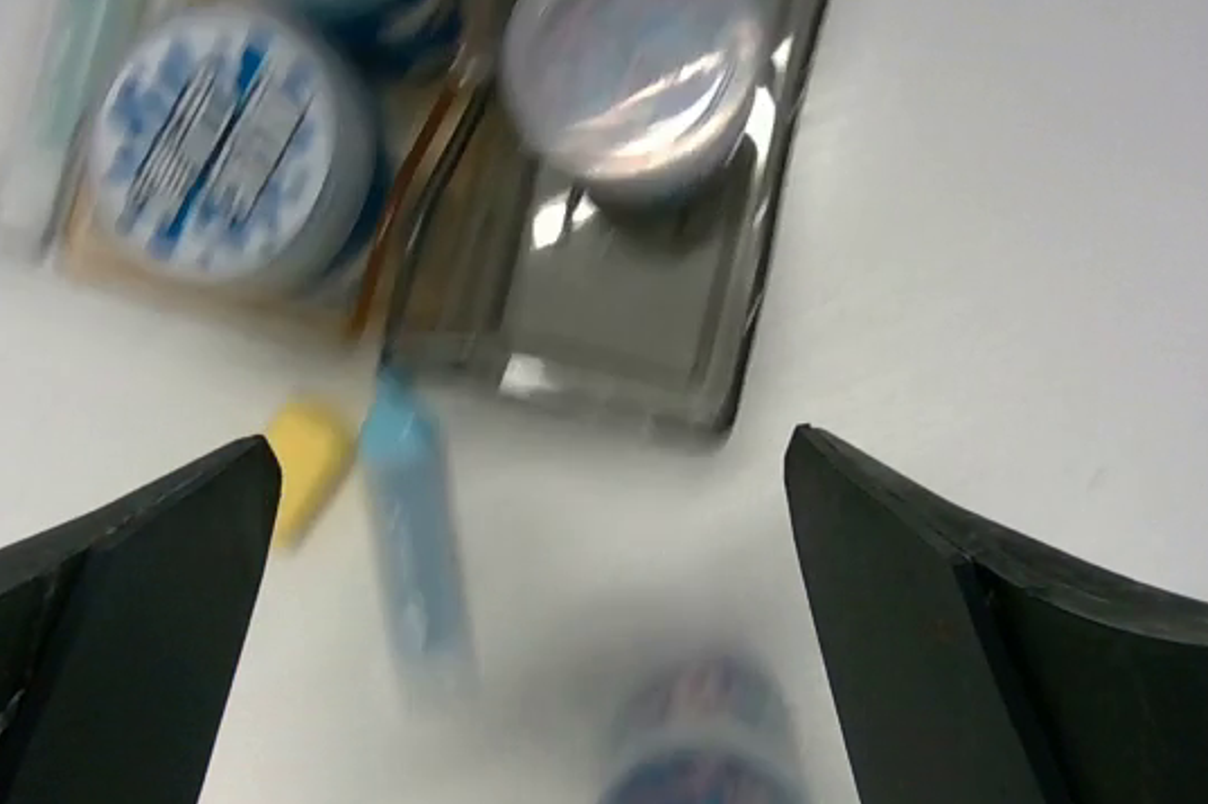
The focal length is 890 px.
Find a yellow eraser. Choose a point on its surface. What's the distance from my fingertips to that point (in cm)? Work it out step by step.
Where the fingertips would meet: at (529, 453), depth ≈ 14.9 cm
Yellow eraser: at (314, 442), depth ≈ 25.3 cm
Forward = object depth − fingertip depth = 25.3 − 14.9 = 10.4 cm
Right of the fingertips ≈ -6.5 cm
Down from the fingertips ≈ 1.1 cm
Total distance = √(forward² + right² + down²) = √(10.4² + (-6.5)² + 1.1²) = 12.3 cm
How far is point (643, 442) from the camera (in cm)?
25.3
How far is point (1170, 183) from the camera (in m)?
0.24
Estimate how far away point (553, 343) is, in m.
0.26
